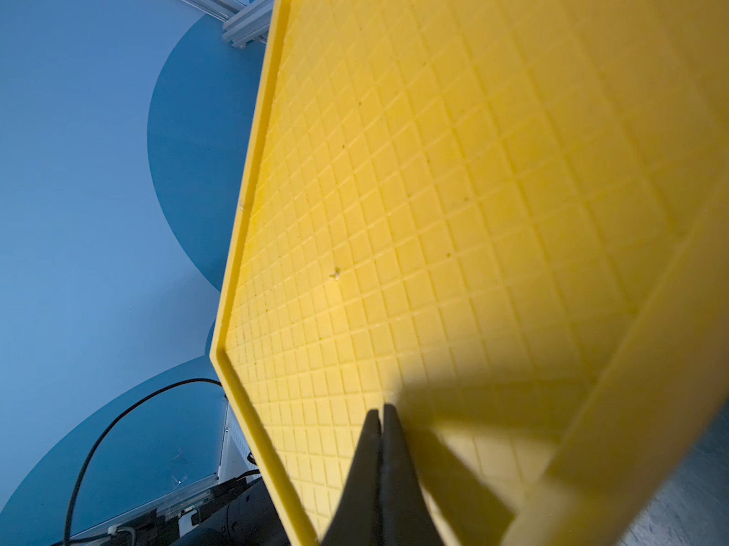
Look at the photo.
The point at (69, 81) sits 46.7 centimetres from the camera.
In the depth comparison of the point at (529, 25) and the point at (138, 100), the closer one is the point at (529, 25).
The camera is separated from the point at (371, 272) by 10.4 centimetres.
The point at (168, 255) lies at roughly 61.5 centimetres from the camera.
Of the point at (514, 487) and the point at (331, 334), the one with the larger depth is the point at (331, 334).
